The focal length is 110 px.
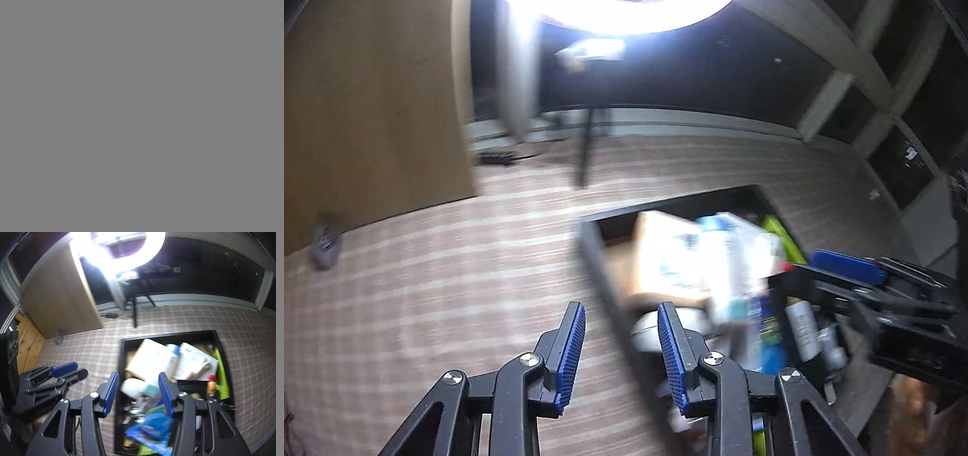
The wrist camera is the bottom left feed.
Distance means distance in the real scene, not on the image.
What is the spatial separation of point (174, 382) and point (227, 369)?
16.1cm

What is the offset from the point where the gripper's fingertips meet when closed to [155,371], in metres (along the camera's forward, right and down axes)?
(0.099, 0.037, 0.018)

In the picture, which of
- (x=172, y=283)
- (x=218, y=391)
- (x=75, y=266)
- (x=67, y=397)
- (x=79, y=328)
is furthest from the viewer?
(x=79, y=328)

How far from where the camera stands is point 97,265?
0.250 metres

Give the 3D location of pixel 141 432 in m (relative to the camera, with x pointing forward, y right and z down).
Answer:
(0.177, 0.007, 0.191)

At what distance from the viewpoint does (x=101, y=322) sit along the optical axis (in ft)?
1.405

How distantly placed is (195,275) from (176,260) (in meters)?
0.114

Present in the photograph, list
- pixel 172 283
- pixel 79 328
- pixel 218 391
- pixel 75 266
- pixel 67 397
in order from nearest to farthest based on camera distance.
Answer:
1. pixel 218 391
2. pixel 75 266
3. pixel 67 397
4. pixel 172 283
5. pixel 79 328

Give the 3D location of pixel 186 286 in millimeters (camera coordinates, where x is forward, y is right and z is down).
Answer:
(398, 222, -279)

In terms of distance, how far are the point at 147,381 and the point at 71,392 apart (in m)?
0.311

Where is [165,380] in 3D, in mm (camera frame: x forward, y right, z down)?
(101, 27, 34)

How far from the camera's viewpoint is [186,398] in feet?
0.225

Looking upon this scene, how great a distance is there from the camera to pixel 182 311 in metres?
0.404

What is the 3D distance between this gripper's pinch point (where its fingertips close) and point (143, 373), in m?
0.131

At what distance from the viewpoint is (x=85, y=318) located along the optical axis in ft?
1.349

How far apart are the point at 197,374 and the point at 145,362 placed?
136mm

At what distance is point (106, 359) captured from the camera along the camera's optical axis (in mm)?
360

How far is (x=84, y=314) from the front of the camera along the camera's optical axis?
1.304 feet

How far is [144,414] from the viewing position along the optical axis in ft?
0.632

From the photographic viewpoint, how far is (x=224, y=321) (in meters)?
0.331

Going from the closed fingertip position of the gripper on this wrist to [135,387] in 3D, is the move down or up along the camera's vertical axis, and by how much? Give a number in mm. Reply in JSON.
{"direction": "down", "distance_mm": 60}

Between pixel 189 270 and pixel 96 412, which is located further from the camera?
pixel 189 270

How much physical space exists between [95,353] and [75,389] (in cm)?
16.5

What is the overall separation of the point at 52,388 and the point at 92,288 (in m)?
0.485

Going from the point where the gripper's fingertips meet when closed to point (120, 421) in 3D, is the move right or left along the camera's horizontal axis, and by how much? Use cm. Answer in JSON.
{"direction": "left", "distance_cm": 4.8}

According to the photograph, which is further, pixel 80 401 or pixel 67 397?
pixel 67 397

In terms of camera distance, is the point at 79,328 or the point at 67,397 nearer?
the point at 67,397
